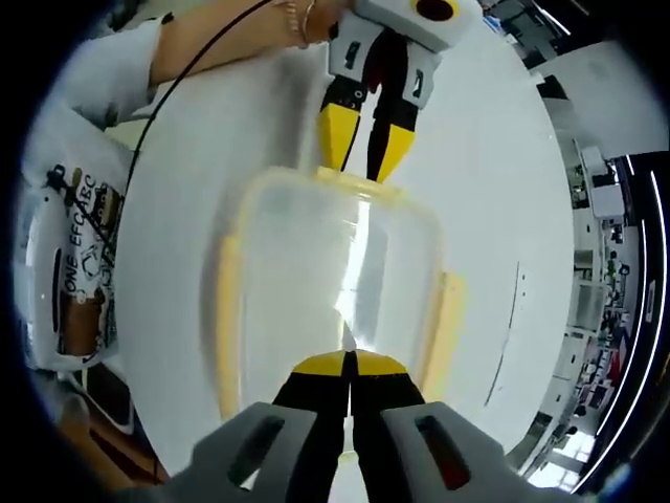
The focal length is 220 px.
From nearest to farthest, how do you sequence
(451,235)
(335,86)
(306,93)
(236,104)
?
(335,86)
(236,104)
(306,93)
(451,235)

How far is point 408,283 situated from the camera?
0.740 feet

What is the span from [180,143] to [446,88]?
1.280ft

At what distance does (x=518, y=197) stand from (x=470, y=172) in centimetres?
16.6

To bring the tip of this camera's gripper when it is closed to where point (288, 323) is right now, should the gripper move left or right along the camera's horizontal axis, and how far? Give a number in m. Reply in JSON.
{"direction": "left", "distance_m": 0.063}

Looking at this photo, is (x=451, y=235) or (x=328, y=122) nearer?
(x=328, y=122)

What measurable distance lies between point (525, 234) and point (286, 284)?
0.430 meters

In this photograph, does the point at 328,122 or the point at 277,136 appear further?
the point at 277,136

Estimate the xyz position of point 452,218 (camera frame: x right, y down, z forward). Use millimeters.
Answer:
(130, -47, 250)

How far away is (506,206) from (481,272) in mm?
141

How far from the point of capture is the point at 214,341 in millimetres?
159

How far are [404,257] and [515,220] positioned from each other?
27.1 centimetres

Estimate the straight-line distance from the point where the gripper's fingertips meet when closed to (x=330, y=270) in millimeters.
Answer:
85

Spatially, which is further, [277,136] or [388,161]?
[277,136]

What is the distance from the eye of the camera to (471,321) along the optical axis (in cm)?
26.4

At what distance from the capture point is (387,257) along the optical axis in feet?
0.711

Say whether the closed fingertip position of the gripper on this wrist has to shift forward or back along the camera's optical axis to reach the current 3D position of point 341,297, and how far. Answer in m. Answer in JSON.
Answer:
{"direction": "forward", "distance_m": 0.072}

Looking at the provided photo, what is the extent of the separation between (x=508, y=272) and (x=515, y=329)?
127 millimetres

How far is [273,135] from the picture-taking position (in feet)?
0.585

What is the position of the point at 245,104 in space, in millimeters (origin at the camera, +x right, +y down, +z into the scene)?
(-103, -153, 167)

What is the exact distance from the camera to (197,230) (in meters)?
0.156

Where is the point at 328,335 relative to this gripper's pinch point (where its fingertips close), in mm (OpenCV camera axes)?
(-29, 18, 67)

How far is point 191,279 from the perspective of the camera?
154mm

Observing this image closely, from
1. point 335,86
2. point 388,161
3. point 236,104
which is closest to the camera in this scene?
point 335,86

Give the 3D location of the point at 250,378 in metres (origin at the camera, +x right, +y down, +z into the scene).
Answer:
(-0.090, 0.114, 0.168)

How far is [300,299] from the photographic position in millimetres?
187

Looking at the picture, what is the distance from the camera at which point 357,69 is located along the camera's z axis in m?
0.108
